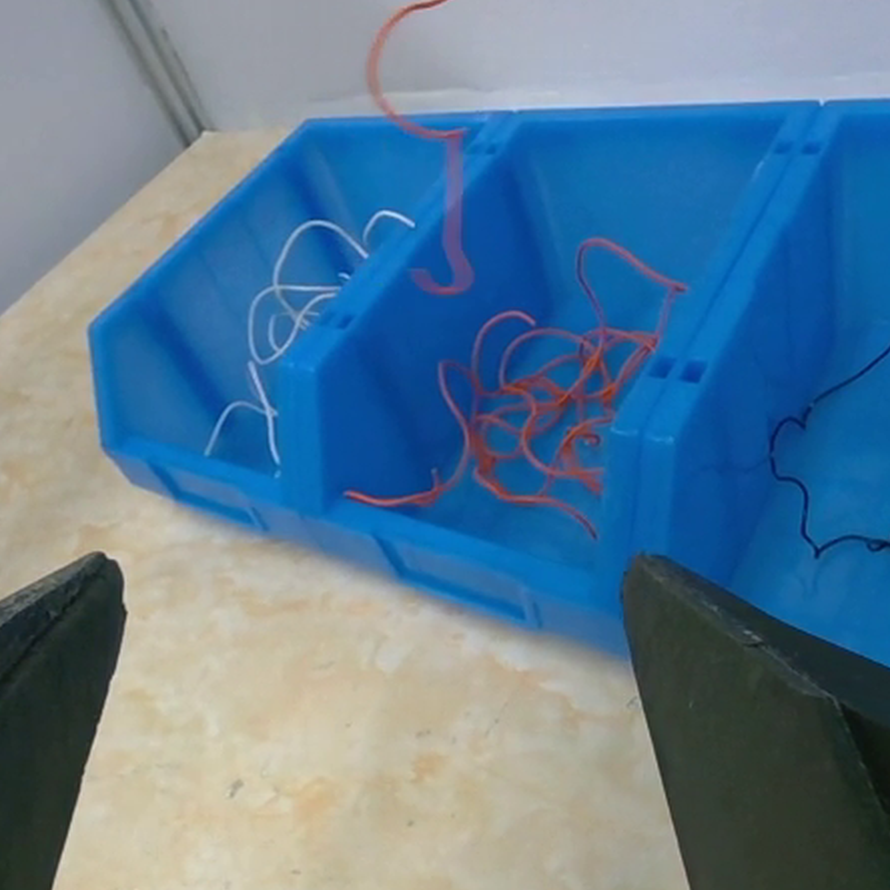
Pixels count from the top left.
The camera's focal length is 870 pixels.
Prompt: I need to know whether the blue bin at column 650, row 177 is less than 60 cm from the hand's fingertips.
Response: yes

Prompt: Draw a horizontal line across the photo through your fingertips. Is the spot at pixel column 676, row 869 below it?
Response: yes

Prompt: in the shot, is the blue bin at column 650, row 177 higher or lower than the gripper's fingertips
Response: higher

